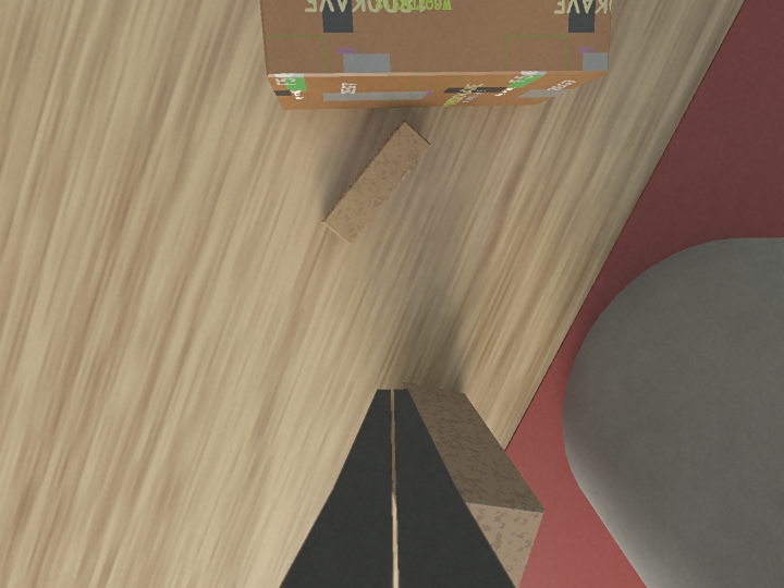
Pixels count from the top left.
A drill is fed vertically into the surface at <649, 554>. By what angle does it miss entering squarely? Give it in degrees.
85

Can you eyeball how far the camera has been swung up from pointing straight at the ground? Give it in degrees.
14

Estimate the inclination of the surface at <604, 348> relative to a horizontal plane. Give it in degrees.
84

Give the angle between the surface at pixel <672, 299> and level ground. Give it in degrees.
84

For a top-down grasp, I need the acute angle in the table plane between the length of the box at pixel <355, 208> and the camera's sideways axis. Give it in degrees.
50

